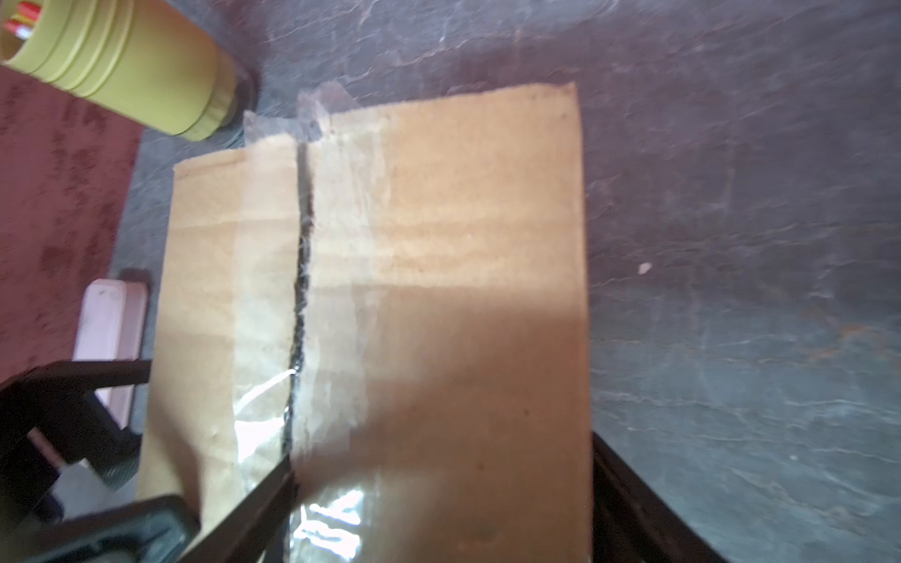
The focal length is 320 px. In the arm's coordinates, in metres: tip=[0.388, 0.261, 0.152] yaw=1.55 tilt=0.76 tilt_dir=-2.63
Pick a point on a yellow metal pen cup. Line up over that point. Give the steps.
Yellow metal pen cup: pixel (123, 53)
Spot straight below the gripper: (441, 454)
Offset right in the image ≈ -0.296 m
Offset up in the image ≈ 0.250 m
Image right, in the arm's axes = (cos(yaw), sin(yaw)) = (cos(1.55), sin(1.55)) = (0.021, 1.000)
Image up, in the arm's axes = (-sin(yaw), cos(yaw)) = (-1.000, 0.021)
Move = offset right * image right + offset up * image up = -0.296 * (0.021, 1.000) + 0.250 * (-1.000, 0.021) = (-0.256, -0.291) m
Goal = tip + move = (0.388, 0.261) + (-0.256, -0.291) = (0.132, -0.030) m
Distance to move = sqrt((-0.256)^2 + (-0.291)^2) = 0.388 m
Lined up before the move (within 0.02 m)? 0.388 >= 0.02, so no
